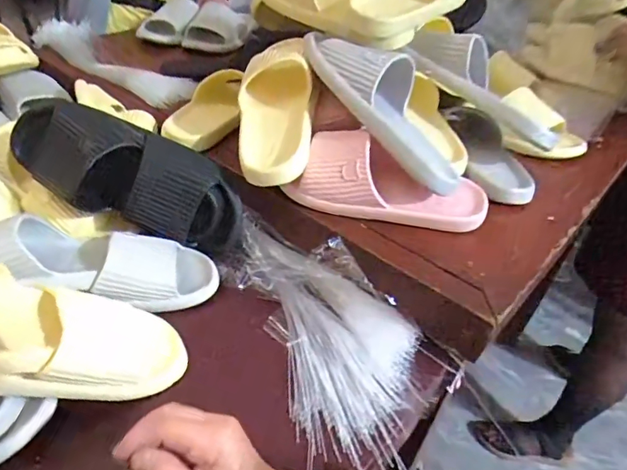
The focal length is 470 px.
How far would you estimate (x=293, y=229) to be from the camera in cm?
59.7

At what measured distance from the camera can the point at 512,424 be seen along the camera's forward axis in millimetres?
1344

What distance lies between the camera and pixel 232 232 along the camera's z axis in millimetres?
589

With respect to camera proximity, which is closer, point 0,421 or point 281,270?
point 0,421

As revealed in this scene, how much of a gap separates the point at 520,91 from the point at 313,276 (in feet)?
1.60

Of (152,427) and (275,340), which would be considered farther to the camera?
(275,340)

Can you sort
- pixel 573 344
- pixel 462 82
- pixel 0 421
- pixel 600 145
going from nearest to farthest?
pixel 0 421 → pixel 462 82 → pixel 600 145 → pixel 573 344

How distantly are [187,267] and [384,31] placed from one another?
37.8 centimetres

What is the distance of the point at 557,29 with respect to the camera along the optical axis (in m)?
1.11

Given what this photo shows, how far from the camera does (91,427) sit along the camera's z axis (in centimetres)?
41.1

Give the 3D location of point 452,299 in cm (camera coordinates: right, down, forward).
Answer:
(13.8, 6.4, 48.3)

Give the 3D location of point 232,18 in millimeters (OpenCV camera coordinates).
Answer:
(-171, -458, 996)

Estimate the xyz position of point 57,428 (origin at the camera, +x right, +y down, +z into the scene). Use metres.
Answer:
(-0.223, 0.168, 0.400)

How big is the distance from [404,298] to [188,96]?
0.52 m

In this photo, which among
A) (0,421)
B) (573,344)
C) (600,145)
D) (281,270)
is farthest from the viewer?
(573,344)

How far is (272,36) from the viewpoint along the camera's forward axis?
2.979 feet

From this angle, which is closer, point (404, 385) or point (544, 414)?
point (404, 385)

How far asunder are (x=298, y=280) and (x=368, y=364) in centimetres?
12.9

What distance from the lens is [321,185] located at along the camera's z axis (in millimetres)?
564

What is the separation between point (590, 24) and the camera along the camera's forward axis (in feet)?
3.75

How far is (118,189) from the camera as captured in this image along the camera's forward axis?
0.55 meters

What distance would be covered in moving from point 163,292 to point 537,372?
4.497ft

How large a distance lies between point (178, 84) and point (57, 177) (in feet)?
1.04
